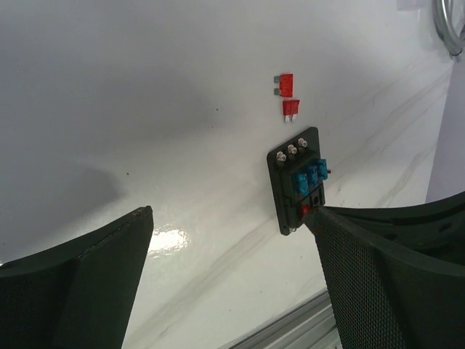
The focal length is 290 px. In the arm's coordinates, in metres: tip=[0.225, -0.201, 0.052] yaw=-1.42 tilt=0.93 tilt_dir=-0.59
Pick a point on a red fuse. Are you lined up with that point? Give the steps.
Red fuse: pixel (291, 105)
Where the gripper would land, going straight down: (174, 191)
Gap right in the picture ~ 0.112 m
Gap up in the picture ~ 0.054 m
Picture right, in the arm's axes = (cos(yaw), sin(yaw)) = (cos(-1.42), sin(-1.42)) = (0.150, -0.989)
Picture up, in the arm's axes = (-sin(yaw), cos(yaw)) = (0.989, 0.150)
Move = gap right * picture right + gap up * picture up = 0.112 * (0.150, -0.989) + 0.054 * (0.989, 0.150) = (0.070, -0.103) m
Target = tip + move = (0.225, -0.201) + (0.070, -0.103) = (0.295, -0.304) m
Length of the move = sqrt(0.070**2 + (-0.103)**2) = 0.125 m
Lined up (within 0.02 m)? 0.125 >= 0.02, so no
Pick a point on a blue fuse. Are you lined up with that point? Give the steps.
Blue fuse: pixel (301, 177)
Where the gripper would land, going straight down: (174, 191)
Gap right in the picture ~ 0.102 m
Gap up in the picture ~ -0.004 m
Picture right, in the arm's axes = (cos(yaw), sin(yaw)) = (cos(-1.42), sin(-1.42)) = (0.150, -0.989)
Picture up, in the arm's axes = (-sin(yaw), cos(yaw)) = (0.989, 0.150)
Move = gap right * picture right + gap up * picture up = 0.102 * (0.150, -0.989) + (-0.004) * (0.989, 0.150) = (0.011, -0.101) m
Target = tip + move = (0.225, -0.201) + (0.011, -0.101) = (0.236, -0.302) m
Length of the move = sqrt(0.011**2 + (-0.101)**2) = 0.102 m
Lined up (within 0.02 m)? 0.102 >= 0.02, so no
